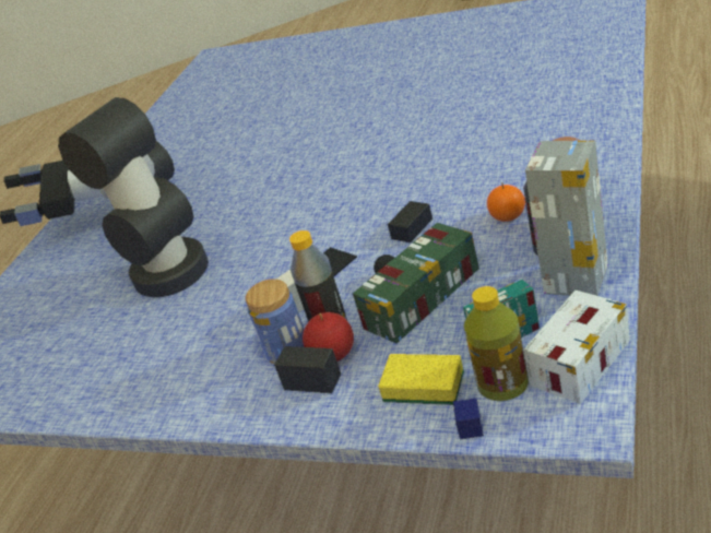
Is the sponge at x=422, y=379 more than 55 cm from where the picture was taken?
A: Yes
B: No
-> A
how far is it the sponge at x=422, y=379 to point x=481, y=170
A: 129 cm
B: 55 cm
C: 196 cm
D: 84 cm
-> B
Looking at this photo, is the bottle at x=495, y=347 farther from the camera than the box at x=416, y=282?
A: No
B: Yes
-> A
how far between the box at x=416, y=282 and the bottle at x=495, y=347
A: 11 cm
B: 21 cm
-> B
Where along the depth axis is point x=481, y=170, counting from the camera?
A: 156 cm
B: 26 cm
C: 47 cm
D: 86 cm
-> A
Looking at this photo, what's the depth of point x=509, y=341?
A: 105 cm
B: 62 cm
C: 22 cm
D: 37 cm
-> A
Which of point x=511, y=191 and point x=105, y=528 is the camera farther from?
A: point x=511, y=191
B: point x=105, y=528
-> B
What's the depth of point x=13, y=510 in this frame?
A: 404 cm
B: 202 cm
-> B
